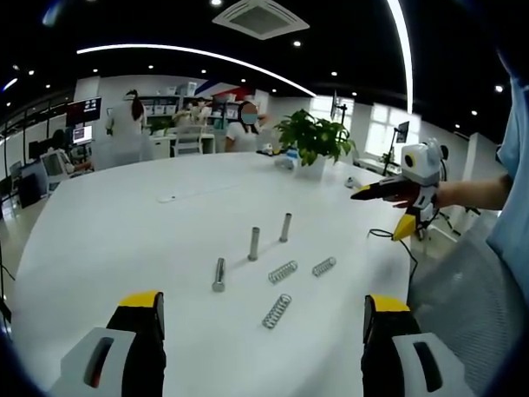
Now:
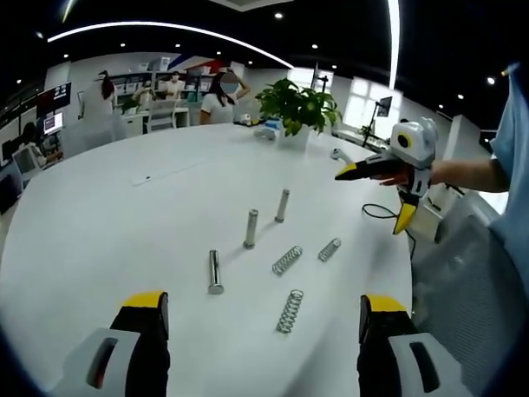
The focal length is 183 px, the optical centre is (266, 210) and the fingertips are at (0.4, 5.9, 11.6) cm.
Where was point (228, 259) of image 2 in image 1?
[233, 267]
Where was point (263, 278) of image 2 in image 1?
[260, 285]
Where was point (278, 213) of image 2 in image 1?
[282, 233]
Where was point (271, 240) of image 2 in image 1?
[272, 255]
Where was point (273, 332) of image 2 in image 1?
[260, 326]
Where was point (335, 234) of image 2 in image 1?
[331, 253]
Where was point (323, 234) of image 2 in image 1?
[320, 252]
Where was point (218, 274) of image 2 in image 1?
[222, 278]
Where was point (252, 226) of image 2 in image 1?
[255, 241]
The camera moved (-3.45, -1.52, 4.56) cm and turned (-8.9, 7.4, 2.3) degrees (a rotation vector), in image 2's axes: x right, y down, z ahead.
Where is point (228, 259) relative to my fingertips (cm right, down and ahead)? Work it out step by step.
Same point in image 1: (233, 267)
Lens distortion: small
Corrected for the turn = (233, 267) rotated by (8.9, -7.4, -2.3) degrees = (211, 240)
Disparity in y = 240 - 259 = -19 px
Pixels from centre = 240 - 210 = 30 px
Depth = (focal length × move down - pixels from centre × move ahead) / disparity = (183 × (-1.52) - 30 × 4.56) / (-19) = (-278.16 - 136.8) / (-19) = -414.96 / (-19) = 21.8 cm
Right of the camera ≈ -4.8 cm
Down from the camera ≈ 6.0 cm
From the fingertips = (right, down, depth) - fingertips = (-4.8, 6.0, 21.8) - (0.4, 5.9, 11.6) = (-5.2, 0.1, 10.2) cm
Between the fingers? no
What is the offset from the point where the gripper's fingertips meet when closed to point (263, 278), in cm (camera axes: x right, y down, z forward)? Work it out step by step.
Same point in image 1: (260, 285)
Lens distortion: small
Corrected for the turn = (260, 285) rotated by (8.9, -7.4, -2.3) degrees = (239, 255)
Disparity in x = 239 - 263 = -24 px
Pixels from centre = 239 - 266 = -27 px
Depth = (focal length × move right - pixels from centre × move ahead) / disparity = (183 × (-3.45) - (-27) × 4.56) / (-24) = (-631.35 - (-123.12)) / (-24) = -508.23 / (-24) = 21.2 cm
Right of the camera ≈ -0.4 cm
Down from the camera ≈ 8.2 cm
From the fingertips = (right, down, depth) - fingertips = (-0.4, 8.2, 21.2) - (0.4, 5.9, 11.6) = (-0.8, 2.3, 9.6) cm
Between the fingers? no
